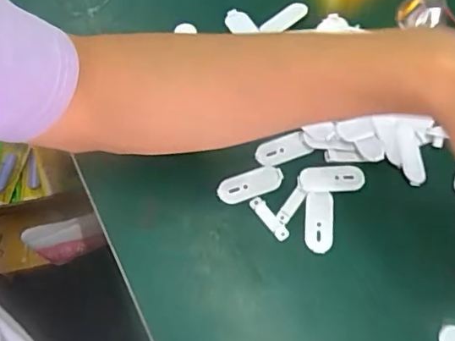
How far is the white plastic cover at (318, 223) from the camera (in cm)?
38.8
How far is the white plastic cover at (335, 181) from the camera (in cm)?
39.5
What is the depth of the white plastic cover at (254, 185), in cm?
39.5
